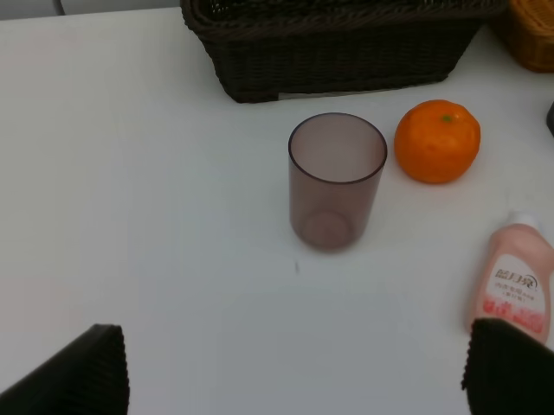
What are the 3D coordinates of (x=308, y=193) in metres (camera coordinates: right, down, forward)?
(0.024, -0.008, 0.377)

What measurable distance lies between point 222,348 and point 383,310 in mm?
125

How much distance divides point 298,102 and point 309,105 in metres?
0.013

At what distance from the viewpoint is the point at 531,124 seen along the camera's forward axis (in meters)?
0.543

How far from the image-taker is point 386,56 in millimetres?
511

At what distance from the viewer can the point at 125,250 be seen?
1.432 ft

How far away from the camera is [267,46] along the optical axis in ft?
1.556

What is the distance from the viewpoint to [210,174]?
49.2 cm

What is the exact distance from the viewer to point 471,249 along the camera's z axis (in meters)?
0.445

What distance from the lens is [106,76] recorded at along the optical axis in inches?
22.77

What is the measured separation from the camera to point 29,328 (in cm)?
39.2

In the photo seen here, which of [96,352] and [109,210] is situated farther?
[109,210]

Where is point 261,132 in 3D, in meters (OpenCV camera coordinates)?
(-0.014, -0.072, 0.528)

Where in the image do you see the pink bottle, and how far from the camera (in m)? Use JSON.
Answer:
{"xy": [514, 284], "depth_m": 0.392}

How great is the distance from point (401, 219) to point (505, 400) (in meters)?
0.374

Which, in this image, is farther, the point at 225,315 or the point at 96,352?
the point at 225,315

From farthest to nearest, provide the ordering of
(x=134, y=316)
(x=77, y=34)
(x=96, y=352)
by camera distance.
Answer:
(x=77, y=34)
(x=134, y=316)
(x=96, y=352)

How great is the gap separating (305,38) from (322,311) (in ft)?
0.788

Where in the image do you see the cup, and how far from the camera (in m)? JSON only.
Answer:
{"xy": [337, 181], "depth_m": 0.358}
